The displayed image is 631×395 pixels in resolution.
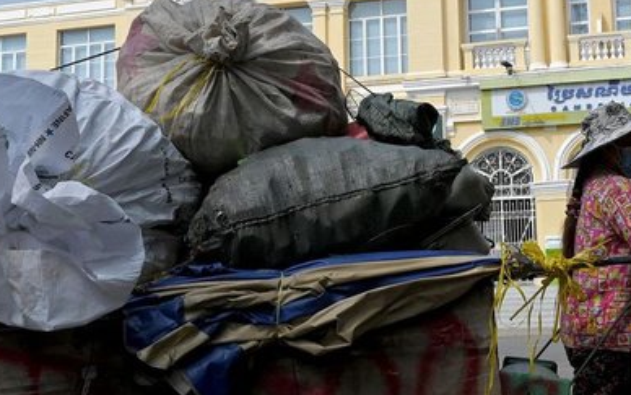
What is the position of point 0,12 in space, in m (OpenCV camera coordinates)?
(-9.66, -5.79, 34.68)

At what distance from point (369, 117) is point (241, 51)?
1.83 feet

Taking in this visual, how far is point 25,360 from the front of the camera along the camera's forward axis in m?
3.53

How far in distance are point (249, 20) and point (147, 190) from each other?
2.64ft

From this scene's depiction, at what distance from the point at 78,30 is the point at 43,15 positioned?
1.30 meters

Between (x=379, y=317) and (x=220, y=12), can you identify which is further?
(x=220, y=12)

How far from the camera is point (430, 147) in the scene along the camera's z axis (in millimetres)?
4087

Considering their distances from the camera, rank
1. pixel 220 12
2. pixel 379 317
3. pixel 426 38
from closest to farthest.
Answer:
pixel 379 317 < pixel 220 12 < pixel 426 38

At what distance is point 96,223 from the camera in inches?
131

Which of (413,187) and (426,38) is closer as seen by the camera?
(413,187)

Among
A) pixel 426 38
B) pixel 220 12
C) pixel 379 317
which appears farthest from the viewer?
pixel 426 38

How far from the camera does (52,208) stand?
10.7 feet

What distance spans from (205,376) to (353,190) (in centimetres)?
80

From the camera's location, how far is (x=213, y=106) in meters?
4.01

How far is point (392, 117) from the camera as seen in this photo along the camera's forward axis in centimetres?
413

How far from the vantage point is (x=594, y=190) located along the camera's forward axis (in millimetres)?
4031

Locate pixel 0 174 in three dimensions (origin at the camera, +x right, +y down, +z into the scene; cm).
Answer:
(-92, -7, 333)

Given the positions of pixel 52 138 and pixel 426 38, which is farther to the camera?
pixel 426 38

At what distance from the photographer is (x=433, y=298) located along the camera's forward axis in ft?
11.5

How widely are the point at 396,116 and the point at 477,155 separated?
892 inches

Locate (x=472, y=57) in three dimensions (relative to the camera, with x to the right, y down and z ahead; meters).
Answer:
(4.01, -3.59, 27.09)

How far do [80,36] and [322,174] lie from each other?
31.2 meters

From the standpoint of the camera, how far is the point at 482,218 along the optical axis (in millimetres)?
3923
